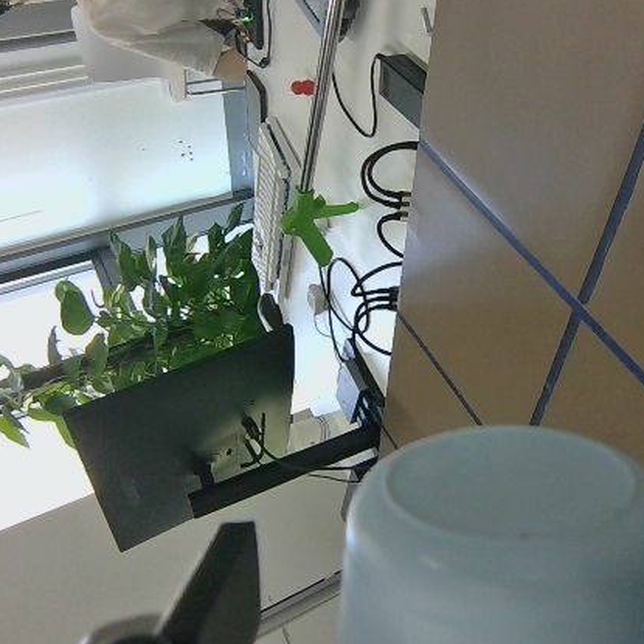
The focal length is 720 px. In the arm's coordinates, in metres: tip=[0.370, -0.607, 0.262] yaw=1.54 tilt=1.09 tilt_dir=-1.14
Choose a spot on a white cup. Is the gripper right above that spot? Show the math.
White cup: at (498, 537)
Spot straight below the gripper: (473, 534)
Gap right in the picture ≈ 0.025 m
Gap up in the picture ≈ 0.031 m
Picture right, in the arm's axes = (cos(yaw), sin(yaw)) = (cos(1.54), sin(1.54)) = (0.031, 1.000)
Picture up, in the arm's axes = (-sin(yaw), cos(yaw)) = (-1.000, 0.031)
Move = gap right × picture right + gap up × picture up = 0.025 × (0.031, 1.000) + 0.031 × (-1.000, 0.031) = (-0.030, 0.026) m
Goal = tip + move = (0.370, -0.607) + (-0.030, 0.026) = (0.340, -0.581) m
Distance to move = √((-0.030)² + 0.026²) = 0.040 m
Lined up (within 0.02 m)? 0.040 ≥ 0.02, so no
